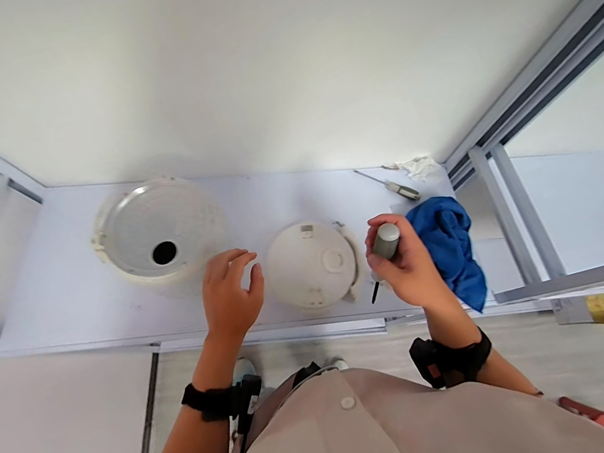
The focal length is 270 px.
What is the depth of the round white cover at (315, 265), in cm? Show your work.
Edge pixels: (265, 265), (365, 265)
Actual size across the line of sight ≈ 23.1 cm
Size in pixels = 365 − 265 = 100 px
Depth = focal length × actual size / size in pixels = 270 × 23.1 / 100 = 62.4 cm
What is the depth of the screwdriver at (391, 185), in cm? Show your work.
Edge pixels: (354, 170), (420, 198)
Actual size across the line of sight ≈ 19.6 cm
Size in pixels = √((420 − 354)² + (198 − 170)²) = 72 px
Depth = focal length × actual size / size in pixels = 270 × 19.6 / 72 = 73.5 cm
